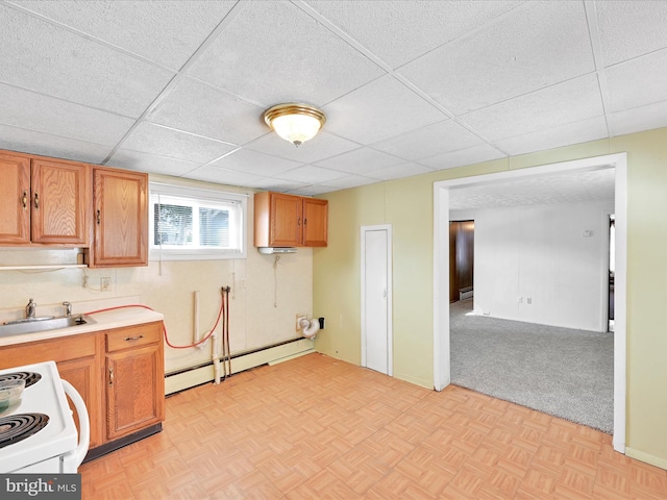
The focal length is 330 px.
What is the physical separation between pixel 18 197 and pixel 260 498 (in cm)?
267

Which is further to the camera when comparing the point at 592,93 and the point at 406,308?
the point at 406,308

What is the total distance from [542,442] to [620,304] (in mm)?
1218

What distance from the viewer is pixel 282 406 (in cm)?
318

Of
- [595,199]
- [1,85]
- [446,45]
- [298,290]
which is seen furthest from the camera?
[595,199]

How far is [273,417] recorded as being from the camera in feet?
9.77

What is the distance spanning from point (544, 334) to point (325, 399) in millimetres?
4389

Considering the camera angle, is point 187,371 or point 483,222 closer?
point 187,371

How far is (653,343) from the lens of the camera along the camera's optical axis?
229 centimetres

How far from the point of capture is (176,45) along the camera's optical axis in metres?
1.27

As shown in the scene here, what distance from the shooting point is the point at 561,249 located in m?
6.19

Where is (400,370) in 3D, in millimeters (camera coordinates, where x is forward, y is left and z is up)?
(3816, -787, -1410)

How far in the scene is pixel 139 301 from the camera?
3.30 metres

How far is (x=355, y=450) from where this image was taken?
248 centimetres

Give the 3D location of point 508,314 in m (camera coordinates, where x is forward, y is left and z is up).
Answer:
(6.89, -3.69, -1.36)

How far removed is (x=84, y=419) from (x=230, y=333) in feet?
9.32

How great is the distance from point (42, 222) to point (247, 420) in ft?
7.53

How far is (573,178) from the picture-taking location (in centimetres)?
390

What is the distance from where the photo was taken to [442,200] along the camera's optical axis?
138 inches

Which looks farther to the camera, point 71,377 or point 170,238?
point 170,238

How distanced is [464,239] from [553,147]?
7.17 meters

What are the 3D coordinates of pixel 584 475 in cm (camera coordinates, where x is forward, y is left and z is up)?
(218, -167, -151)

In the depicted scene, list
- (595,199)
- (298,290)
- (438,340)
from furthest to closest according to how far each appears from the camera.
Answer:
(595,199) → (298,290) → (438,340)
